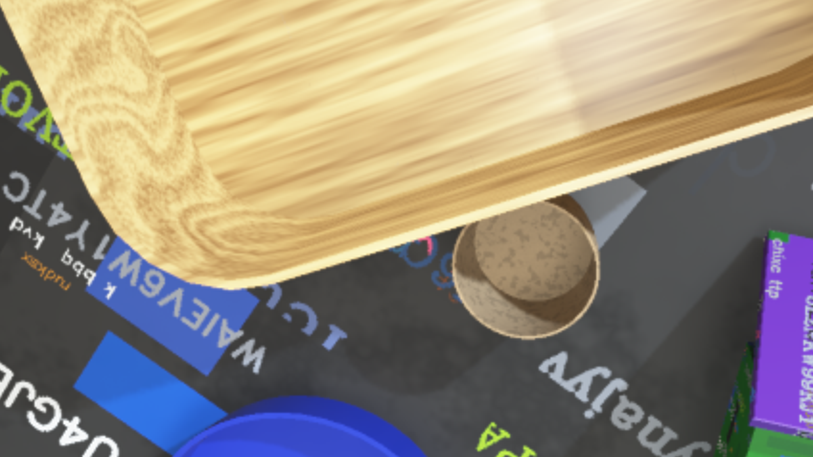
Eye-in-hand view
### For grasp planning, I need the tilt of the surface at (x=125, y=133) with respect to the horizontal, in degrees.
90°

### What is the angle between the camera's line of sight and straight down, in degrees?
21°

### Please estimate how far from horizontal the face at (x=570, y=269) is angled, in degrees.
1°

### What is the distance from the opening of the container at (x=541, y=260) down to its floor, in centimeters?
3.0cm

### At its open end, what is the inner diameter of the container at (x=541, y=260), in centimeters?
5.0cm

